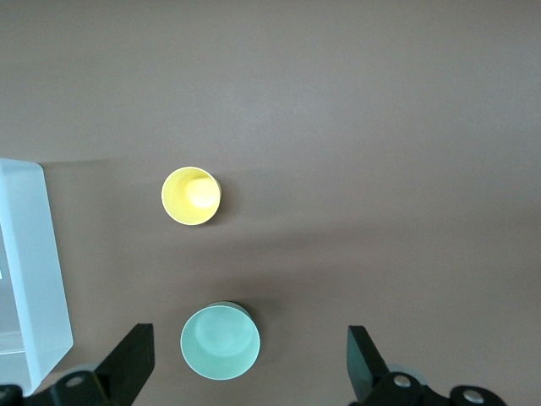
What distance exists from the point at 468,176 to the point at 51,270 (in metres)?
0.67

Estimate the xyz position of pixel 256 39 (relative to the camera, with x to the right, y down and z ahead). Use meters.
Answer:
(-0.024, -0.246, 0.480)

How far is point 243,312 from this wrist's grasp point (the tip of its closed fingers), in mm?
361

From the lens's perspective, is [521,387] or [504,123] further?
[521,387]

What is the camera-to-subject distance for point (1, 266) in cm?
51.7

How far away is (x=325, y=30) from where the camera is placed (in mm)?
479

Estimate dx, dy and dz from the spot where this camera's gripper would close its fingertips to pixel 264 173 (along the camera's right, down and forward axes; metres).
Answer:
(-0.004, -0.113, 0.345)

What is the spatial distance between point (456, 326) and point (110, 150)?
632 millimetres

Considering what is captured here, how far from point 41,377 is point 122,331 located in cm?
11.8

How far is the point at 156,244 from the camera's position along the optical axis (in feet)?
1.71

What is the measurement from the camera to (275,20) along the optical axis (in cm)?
47.6

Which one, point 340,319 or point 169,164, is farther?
point 340,319

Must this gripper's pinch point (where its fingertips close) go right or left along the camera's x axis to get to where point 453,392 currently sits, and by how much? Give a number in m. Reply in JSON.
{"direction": "right", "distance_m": 0.065}

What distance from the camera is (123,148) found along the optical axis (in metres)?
0.50

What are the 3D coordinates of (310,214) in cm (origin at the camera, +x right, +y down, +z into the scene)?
(5.9, 1.2, 51.9)

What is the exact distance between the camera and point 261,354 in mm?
553

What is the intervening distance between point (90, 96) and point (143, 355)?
1.547 ft

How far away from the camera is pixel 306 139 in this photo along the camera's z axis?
50.2cm

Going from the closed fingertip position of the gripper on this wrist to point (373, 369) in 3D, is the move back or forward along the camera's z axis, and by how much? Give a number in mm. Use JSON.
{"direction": "back", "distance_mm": 50}

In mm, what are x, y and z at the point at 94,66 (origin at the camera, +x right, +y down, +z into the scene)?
(-265, -208, 481)

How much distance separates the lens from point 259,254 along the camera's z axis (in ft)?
1.73

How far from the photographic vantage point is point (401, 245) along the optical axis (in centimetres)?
52.8

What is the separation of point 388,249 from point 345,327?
149mm

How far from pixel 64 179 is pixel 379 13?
0.54m
